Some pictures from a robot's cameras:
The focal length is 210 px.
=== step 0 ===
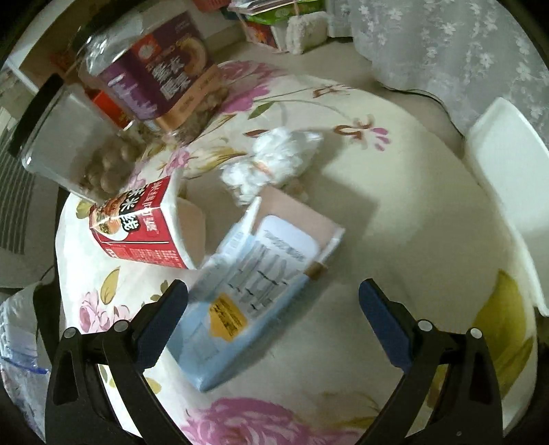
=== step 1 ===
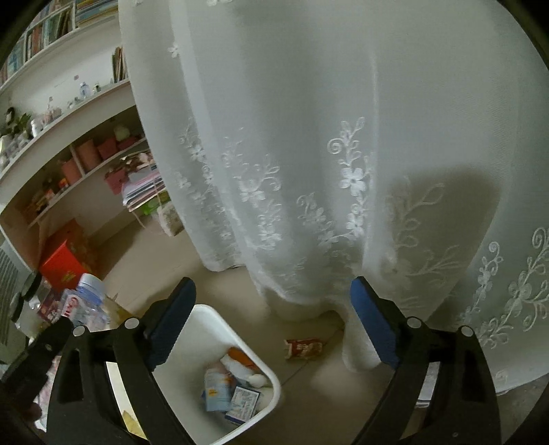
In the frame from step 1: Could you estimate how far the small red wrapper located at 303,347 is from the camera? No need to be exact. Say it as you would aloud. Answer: forty-three centimetres
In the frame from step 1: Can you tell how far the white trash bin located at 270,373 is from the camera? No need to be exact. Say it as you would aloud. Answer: twenty-three centimetres
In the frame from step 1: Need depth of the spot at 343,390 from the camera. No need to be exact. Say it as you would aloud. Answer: thirty-seven centimetres
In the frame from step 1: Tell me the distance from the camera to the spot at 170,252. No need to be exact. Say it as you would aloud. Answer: eighty-five centimetres
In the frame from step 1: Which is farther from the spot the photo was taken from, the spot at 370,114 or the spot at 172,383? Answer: the spot at 172,383
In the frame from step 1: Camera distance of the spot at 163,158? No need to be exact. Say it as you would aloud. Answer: forty-three centimetres
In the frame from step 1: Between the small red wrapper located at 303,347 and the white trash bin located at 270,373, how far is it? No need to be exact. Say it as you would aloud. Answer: twenty-three centimetres
